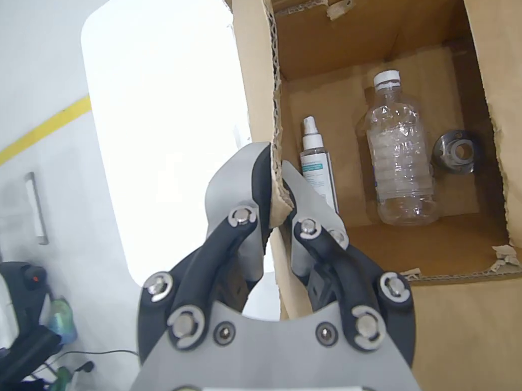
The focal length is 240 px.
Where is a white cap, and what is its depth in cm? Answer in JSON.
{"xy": [312, 139], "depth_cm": 31.5}
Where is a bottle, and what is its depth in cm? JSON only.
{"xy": [314, 159], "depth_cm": 31.0}
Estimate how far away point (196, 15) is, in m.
0.411
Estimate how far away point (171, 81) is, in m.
0.428
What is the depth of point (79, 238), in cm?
134.1
